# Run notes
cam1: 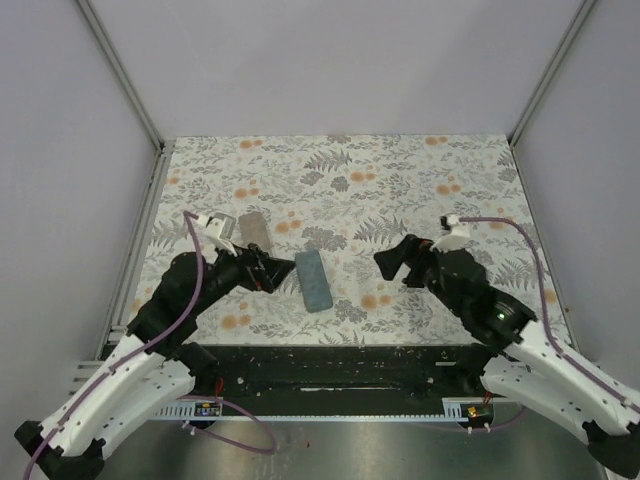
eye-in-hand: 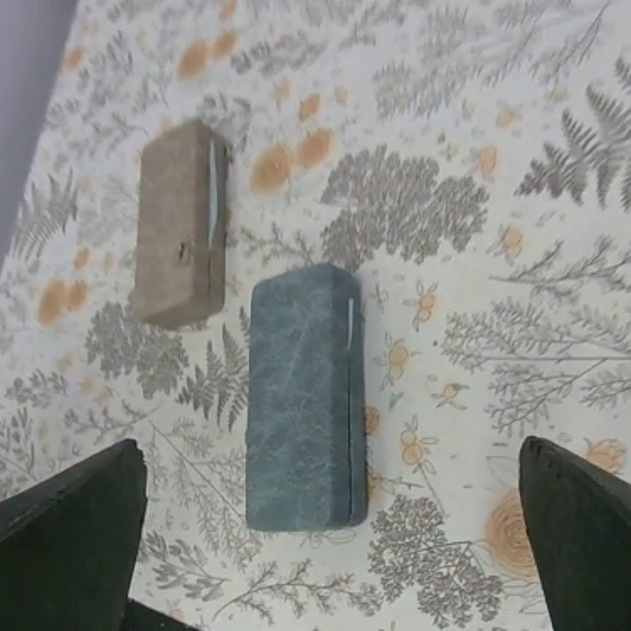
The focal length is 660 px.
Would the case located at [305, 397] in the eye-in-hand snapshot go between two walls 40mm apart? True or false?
False
